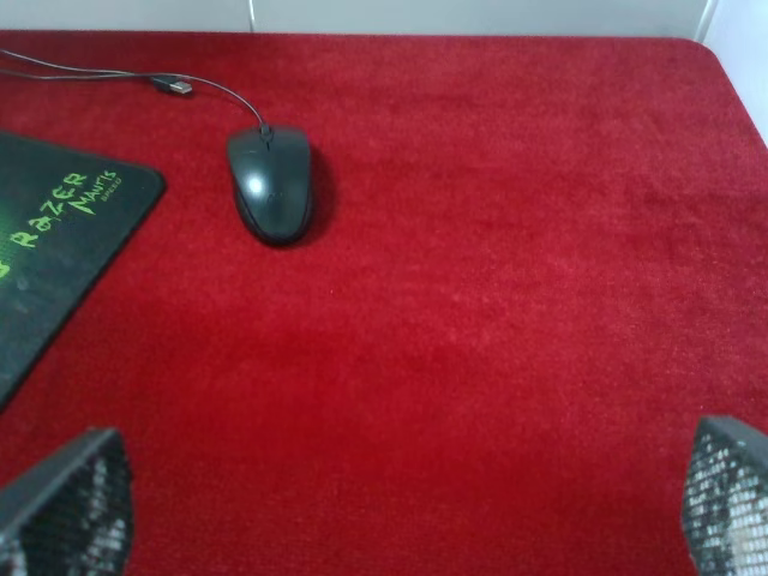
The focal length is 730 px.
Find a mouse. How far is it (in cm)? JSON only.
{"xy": [270, 156], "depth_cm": 48.6}
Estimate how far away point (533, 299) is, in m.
0.462
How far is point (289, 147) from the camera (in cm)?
49.6
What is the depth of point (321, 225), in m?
0.499
